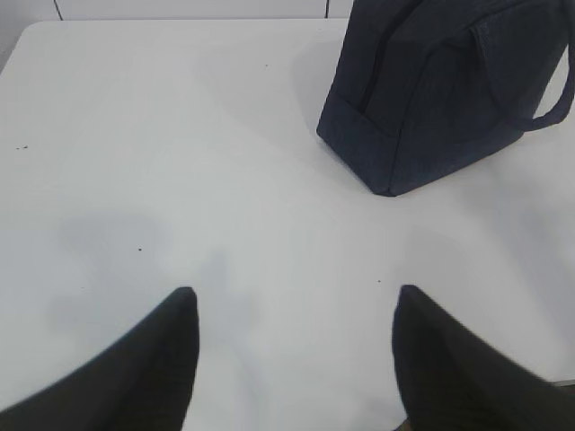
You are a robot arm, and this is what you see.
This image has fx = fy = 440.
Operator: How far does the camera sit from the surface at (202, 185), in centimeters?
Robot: 46.8 centimeters
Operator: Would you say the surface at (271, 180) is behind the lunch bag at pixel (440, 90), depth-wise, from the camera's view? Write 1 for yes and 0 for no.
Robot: 1
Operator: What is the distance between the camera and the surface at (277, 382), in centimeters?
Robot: 34.2 centimeters
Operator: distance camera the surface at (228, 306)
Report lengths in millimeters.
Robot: 380 millimeters
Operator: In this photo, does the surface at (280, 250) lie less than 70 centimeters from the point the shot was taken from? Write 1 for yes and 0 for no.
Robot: 1
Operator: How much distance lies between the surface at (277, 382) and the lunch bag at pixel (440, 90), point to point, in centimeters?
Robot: 27.5 centimeters
